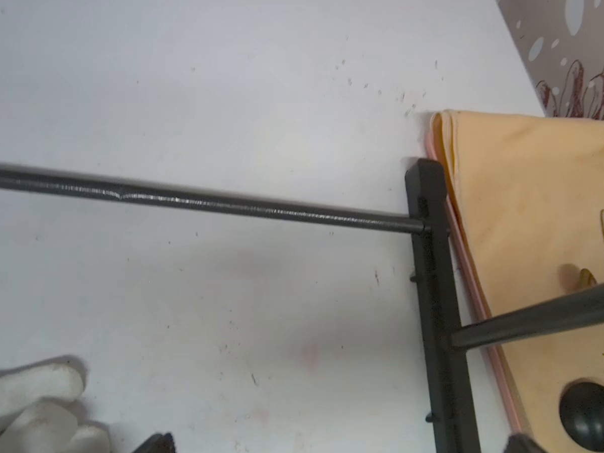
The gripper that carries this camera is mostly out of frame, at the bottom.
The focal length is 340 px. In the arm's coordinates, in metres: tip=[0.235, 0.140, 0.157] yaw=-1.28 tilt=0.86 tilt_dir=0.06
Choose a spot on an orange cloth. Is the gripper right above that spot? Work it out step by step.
Orange cloth: at (530, 193)
Going straight down, the gripper lands at: (281, 417)
Gap right in the image ≈ 0.241 m
Gap up in the image ≈ 0.196 m
Image right, in the arm's axes = (cos(yaw), sin(yaw)) = (cos(-1.28), sin(-1.28)) = (0.287, -0.958)
Image up, in the arm's axes = (-sin(yaw), cos(yaw)) = (0.958, 0.287)
Move = gap right * image right + gap up * image up = 0.241 * (0.287, -0.958) + 0.196 * (0.958, 0.287) = (0.257, -0.175) m
New position = tip + move = (0.235, 0.140) + (0.257, -0.175) = (0.492, -0.035) m
Length of the move = sqrt(0.257^2 + (-0.175)^2) = 0.311 m
Lined up (within 0.02 m)? 0.311 >= 0.02, so no
